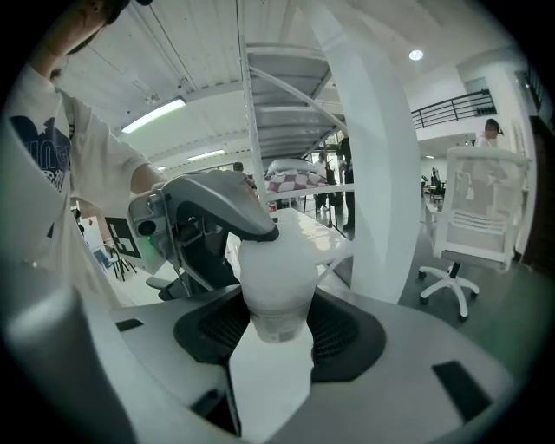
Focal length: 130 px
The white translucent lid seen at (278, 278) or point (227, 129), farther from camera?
Point (227, 129).
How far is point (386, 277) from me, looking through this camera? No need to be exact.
0.46 m.
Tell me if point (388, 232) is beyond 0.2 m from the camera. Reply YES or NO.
YES.
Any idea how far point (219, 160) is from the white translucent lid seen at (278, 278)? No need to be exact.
4.74 m.
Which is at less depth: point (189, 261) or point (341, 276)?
Point (189, 261).
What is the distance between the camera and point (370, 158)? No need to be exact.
0.43 m.
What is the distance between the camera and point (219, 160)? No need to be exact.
3.90 m.
